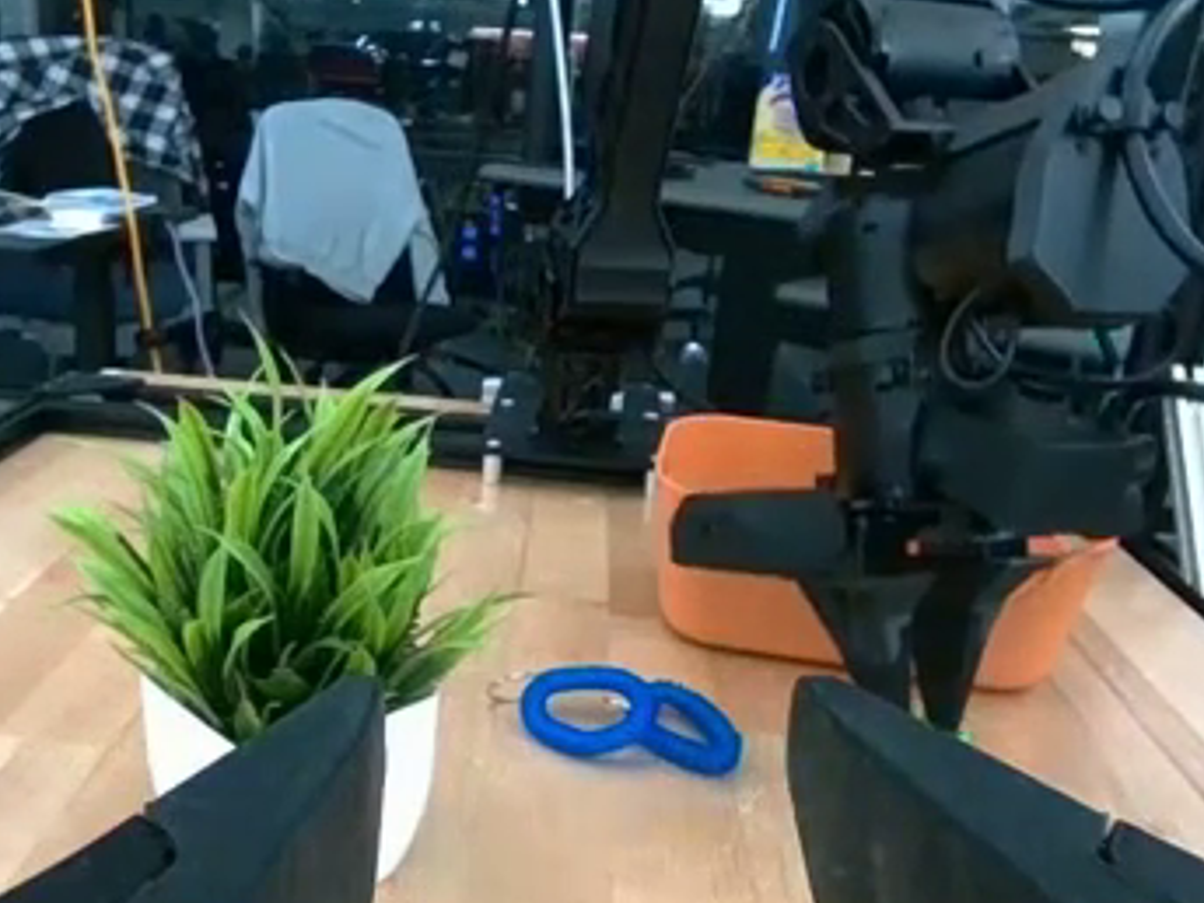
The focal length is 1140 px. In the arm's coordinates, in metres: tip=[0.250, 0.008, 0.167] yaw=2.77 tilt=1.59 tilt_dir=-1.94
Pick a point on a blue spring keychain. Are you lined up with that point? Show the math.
Blue spring keychain: at (705, 750)
Where the gripper would land if it went straight down: below the picture
Gap right in the picture ~ 0.087 m
Gap up in the picture ~ 0.297 m
Picture right, in the arm's axes = (cos(yaw), sin(yaw)) = (cos(2.77), sin(2.77)) = (-0.932, 0.363)
Picture up, in the arm's axes = (-sin(yaw), cos(yaw)) = (-0.363, -0.932)
Move = gap right * picture right + gap up * picture up = 0.087 * (-0.932, 0.363) + 0.297 * (-0.363, -0.932) = (-0.189, -0.245) m
Target = tip + move = (0.250, 0.008) + (-0.189, -0.245) = (0.061, -0.237) m
Distance to move = sqrt((-0.189)**2 + (-0.245)**2) = 0.309 m
Lined up (within 0.02 m)? 0.309 >= 0.02, so no
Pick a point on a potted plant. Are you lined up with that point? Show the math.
Potted plant: at (260, 575)
Where the gripper would land if it went straight down: below the picture
Gap right in the picture ~ -0.065 m
Gap up in the picture ~ 0.176 m
Picture right, in the arm's axes = (cos(yaw), sin(yaw)) = (cos(2.77), sin(2.77)) = (-0.932, 0.363)
Picture up, in the arm's axes = (-sin(yaw), cos(yaw)) = (-0.363, -0.932)
Move = gap right * picture right + gap up * picture up = -0.065 * (-0.932, 0.363) + 0.176 * (-0.363, -0.932) = (-0.003, -0.188) m
Target = tip + move = (0.250, 0.008) + (-0.003, -0.188) = (0.247, -0.180) m
Distance to move = sqrt((-0.003)**2 + (-0.188)**2) = 0.188 m
Lined up (within 0.02 m)? 0.188 >= 0.02, so no
